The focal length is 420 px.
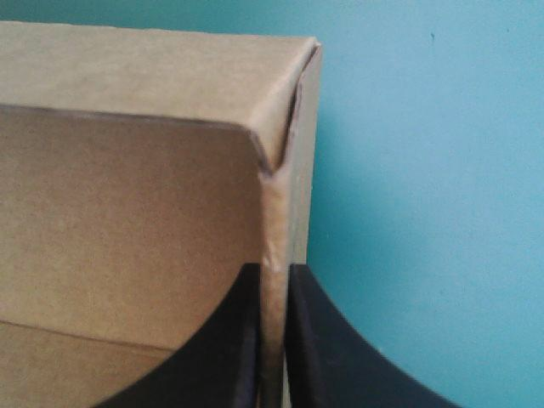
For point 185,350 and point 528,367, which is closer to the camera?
point 185,350

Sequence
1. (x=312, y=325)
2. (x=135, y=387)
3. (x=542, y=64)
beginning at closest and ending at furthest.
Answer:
(x=135, y=387)
(x=312, y=325)
(x=542, y=64)

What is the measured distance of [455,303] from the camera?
0.221 meters

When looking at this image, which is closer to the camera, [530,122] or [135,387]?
[135,387]

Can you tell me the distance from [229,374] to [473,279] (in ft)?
0.621

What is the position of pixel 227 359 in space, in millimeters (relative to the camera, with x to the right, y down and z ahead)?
(-8, 30, 73)

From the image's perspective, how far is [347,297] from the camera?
230 mm

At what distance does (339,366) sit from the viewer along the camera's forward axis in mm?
71

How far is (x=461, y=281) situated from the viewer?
0.220m

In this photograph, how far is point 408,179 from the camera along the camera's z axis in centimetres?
22.4

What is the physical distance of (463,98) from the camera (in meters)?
0.219

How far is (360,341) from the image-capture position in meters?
0.082

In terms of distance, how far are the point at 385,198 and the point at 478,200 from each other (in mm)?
46

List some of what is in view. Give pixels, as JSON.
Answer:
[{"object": "box", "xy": [128, 238]}]

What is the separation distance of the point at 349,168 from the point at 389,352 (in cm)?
10.1

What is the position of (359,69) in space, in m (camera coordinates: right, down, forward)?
(0.048, -0.062, 0.227)

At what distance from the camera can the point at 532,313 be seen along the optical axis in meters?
0.215
